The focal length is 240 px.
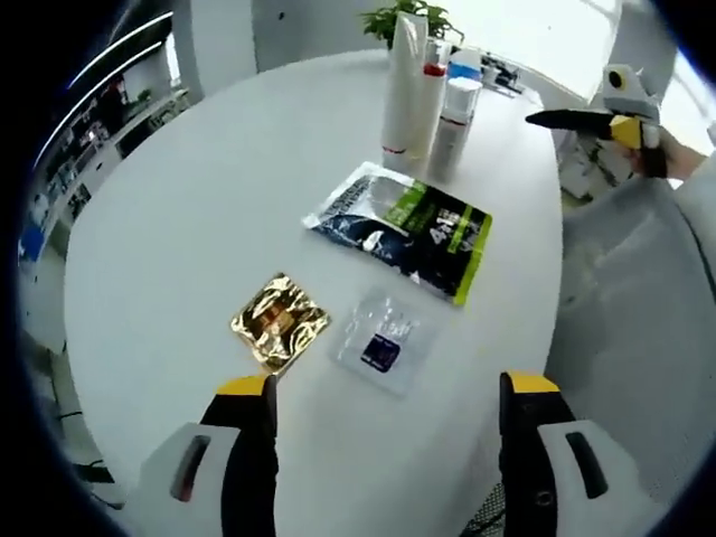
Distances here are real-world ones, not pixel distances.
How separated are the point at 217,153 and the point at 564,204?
6.824ft

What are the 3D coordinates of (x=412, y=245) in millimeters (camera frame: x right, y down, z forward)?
(26, -27, 204)

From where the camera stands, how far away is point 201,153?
0.940ft

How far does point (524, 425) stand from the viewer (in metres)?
0.062

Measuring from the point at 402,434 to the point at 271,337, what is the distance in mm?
117

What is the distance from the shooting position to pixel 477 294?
189 mm

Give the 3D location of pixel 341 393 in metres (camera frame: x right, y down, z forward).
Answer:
(-0.027, 0.079, 0.145)

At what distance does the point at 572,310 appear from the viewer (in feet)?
0.598

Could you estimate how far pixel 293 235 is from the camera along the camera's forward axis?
0.205 m

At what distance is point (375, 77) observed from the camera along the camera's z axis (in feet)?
1.714

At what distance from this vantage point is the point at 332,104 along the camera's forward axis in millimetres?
376

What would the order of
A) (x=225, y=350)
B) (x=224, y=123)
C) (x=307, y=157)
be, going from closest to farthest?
(x=225, y=350)
(x=307, y=157)
(x=224, y=123)

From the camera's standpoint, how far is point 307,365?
153 millimetres

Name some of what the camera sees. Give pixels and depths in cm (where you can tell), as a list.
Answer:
- clear plastic sachet [380,344]
- crinkled gold foil sachet [279,321]: 16.6 cm
- dark-and-green flat pouch [405,227]: 21.3 cm
- round white table [179,213]

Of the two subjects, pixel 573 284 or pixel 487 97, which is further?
pixel 487 97

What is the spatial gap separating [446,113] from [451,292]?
0.169 m

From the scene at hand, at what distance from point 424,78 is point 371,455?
33.2cm

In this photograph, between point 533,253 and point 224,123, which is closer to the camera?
point 533,253
